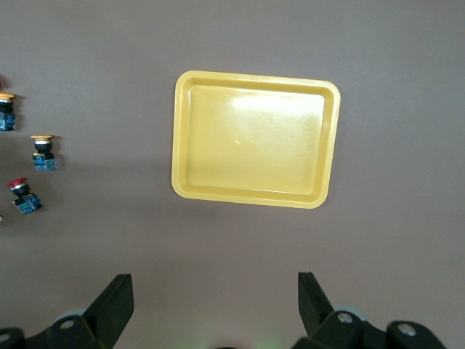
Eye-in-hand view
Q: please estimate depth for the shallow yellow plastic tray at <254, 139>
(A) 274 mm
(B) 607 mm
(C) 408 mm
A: (B)
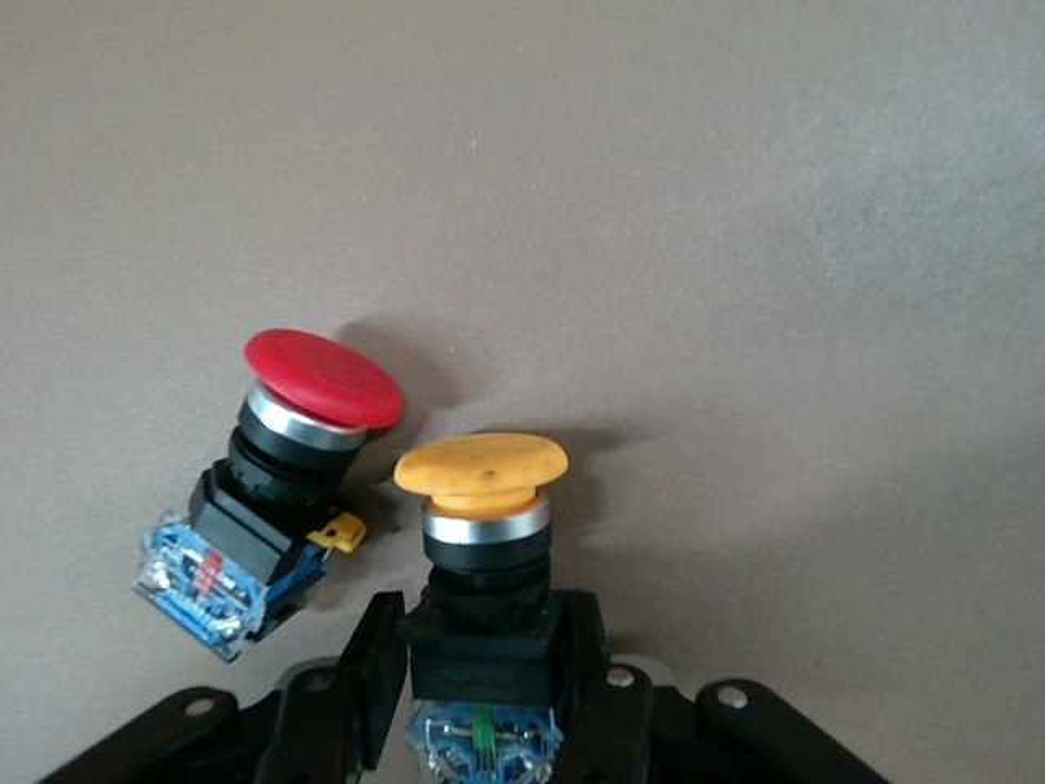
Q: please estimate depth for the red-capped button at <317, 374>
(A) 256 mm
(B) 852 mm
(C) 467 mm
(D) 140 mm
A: (D)
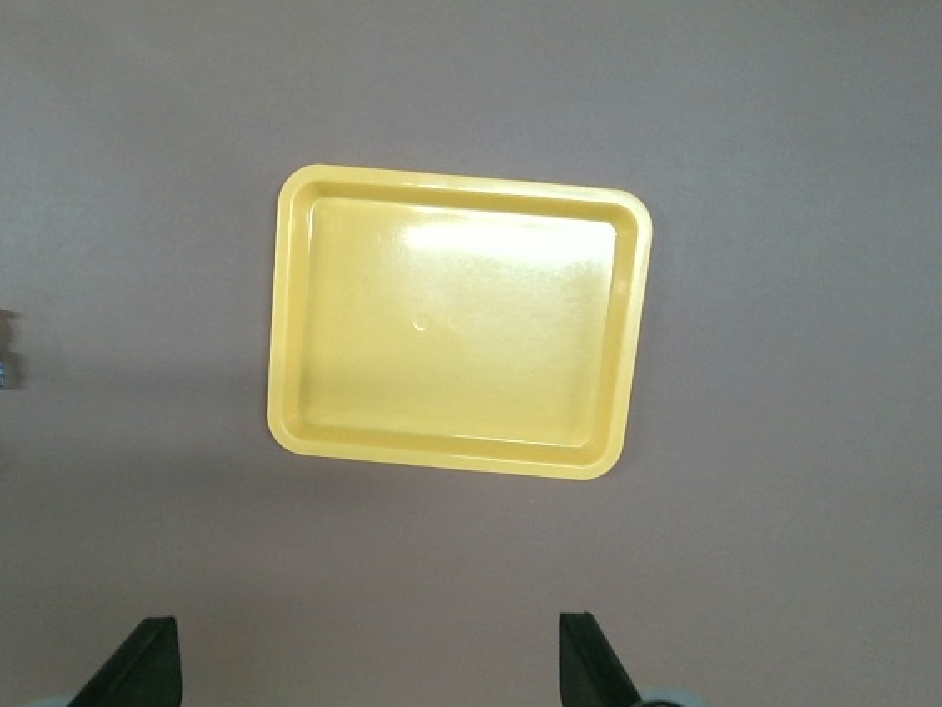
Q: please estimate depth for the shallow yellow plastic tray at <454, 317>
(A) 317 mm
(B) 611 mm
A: (B)
